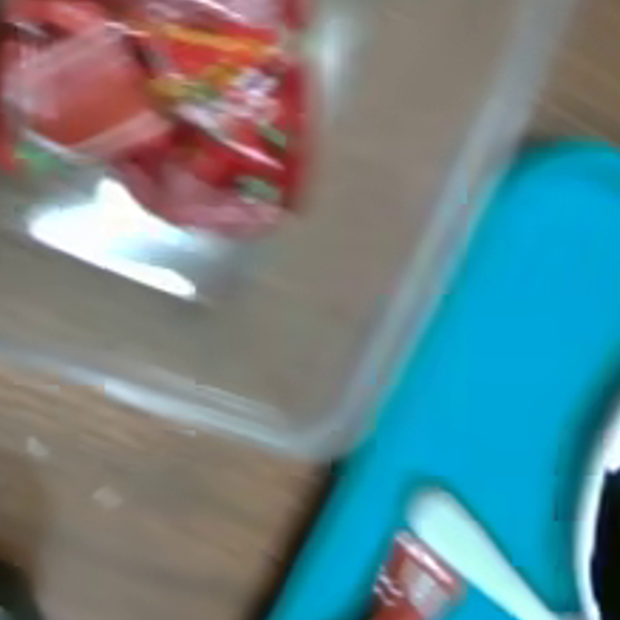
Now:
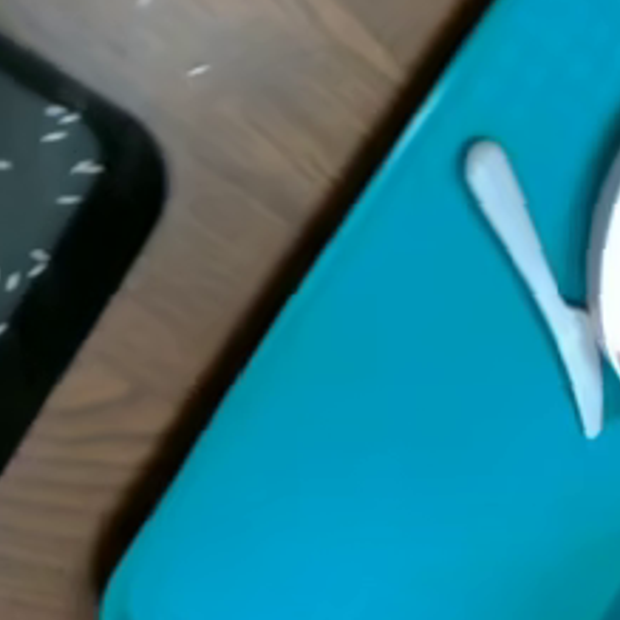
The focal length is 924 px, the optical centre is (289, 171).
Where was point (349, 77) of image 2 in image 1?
[265, 465]
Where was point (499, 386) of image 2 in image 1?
out of view
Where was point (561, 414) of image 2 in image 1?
out of view
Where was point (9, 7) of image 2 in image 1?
out of view
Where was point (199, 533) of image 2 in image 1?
out of view
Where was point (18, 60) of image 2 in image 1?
out of view
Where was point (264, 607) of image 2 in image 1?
out of view
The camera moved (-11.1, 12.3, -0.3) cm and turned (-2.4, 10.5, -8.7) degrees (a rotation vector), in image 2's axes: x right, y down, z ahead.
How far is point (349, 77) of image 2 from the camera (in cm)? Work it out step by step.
Match in image 1: (265, 465)
Lens distortion: small
Corrected for the turn = (265, 465) rotated by (2.4, -10.5, 8.7) degrees = (52, 410)
Parallax in y = 410 − 77 = 333 px
Pixels from centre = 410 − 171 = 239 px
Depth = (focal length × move down − pixels from centre × move ahead) / parallax = (924 × 12.3 − 239 × (-0.3)) / 333 = (11365.2 − (-71.7)) / 333 = 11436.9 / 333 = 34.3 cm
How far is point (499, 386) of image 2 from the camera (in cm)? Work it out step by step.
Match in image 1: out of view, so can't triangulate
Estimated depth ≈ 41.7 cm
